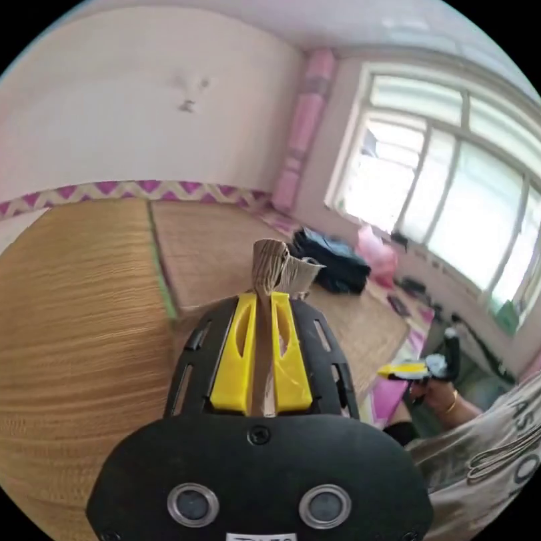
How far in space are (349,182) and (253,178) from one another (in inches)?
56.76

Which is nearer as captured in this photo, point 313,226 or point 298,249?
point 298,249

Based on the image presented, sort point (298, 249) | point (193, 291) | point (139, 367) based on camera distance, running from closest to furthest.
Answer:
point (139, 367) < point (193, 291) < point (298, 249)

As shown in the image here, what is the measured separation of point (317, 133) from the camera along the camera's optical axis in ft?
7.792

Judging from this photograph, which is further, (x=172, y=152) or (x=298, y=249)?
(x=172, y=152)

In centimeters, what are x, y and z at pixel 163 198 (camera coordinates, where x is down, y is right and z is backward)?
(-98.5, -140.6, -218.4)

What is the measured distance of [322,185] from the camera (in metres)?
2.488

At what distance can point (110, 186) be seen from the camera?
5.512 feet

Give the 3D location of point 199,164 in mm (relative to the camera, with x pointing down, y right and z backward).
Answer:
(-1451, -936, -2247)

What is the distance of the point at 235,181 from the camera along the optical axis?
2672 millimetres

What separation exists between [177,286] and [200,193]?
2102mm

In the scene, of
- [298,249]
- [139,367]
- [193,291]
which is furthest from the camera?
[298,249]

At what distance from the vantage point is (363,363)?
72.2cm

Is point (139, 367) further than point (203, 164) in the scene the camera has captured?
No

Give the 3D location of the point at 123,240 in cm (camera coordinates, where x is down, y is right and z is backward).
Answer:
(-22.1, -95.7, -101.3)

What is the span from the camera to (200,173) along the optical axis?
2.322m

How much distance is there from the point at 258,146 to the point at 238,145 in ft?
1.065

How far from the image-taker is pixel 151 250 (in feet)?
3.311

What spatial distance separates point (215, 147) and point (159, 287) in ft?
7.529

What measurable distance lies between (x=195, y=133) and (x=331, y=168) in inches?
72.83

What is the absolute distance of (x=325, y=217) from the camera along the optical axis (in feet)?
8.264

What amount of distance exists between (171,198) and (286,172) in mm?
1685

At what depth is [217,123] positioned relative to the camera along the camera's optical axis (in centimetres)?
203.1
